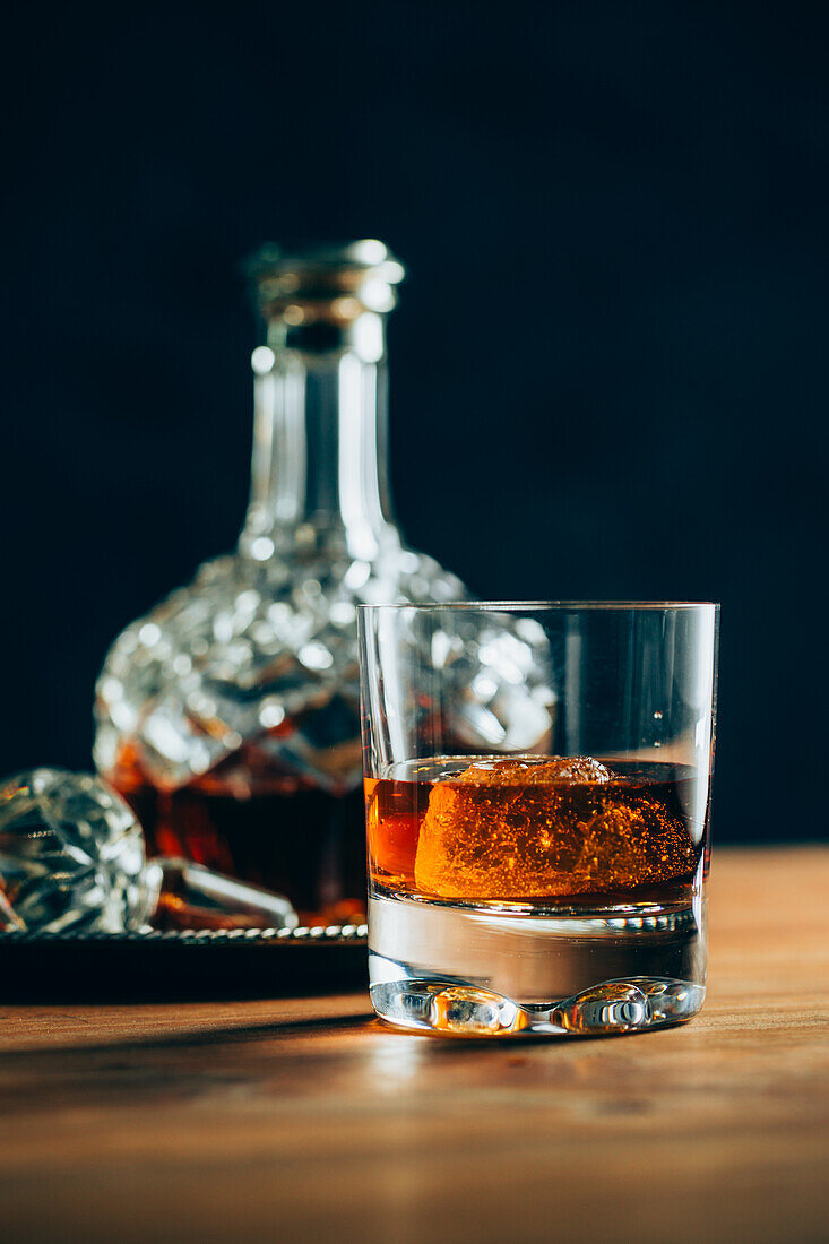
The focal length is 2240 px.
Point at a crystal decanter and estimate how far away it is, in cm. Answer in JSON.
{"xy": [279, 608], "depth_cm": 71.5}
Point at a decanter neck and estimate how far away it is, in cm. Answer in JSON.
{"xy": [321, 400], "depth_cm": 72.2}
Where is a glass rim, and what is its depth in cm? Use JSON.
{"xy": [542, 606], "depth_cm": 51.4}
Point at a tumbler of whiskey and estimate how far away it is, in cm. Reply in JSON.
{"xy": [538, 819], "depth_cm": 50.5}
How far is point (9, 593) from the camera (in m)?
0.97
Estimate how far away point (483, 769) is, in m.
0.51
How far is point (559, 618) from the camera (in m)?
0.52
